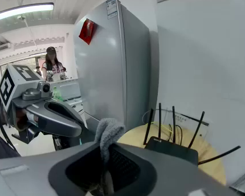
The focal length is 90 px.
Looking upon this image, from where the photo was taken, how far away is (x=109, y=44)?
45.0 cm

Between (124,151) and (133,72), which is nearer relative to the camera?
(124,151)

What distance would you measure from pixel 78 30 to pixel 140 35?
49.2 centimetres

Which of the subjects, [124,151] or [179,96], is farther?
[179,96]

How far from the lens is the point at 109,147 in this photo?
0.304 ft

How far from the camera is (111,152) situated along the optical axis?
0.092 metres

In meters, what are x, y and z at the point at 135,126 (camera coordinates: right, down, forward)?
(0.123, 0.258, 0.783)

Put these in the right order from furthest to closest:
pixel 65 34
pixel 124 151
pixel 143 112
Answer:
1. pixel 65 34
2. pixel 143 112
3. pixel 124 151

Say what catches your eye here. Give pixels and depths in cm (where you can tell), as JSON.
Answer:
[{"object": "person", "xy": [52, 61]}, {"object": "grey cloth", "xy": [108, 129], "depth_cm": 9.9}]

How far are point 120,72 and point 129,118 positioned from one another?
0.347 metres

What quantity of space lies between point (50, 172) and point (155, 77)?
91.9 centimetres

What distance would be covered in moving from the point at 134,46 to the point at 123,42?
0.454 feet

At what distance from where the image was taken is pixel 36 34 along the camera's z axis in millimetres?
2087

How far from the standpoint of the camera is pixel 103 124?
10.5 centimetres

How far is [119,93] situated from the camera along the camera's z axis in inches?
20.21

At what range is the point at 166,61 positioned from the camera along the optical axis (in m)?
0.562

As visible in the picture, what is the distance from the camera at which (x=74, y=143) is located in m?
0.638

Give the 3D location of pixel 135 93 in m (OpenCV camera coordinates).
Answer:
(0.100, -0.032, 0.650)
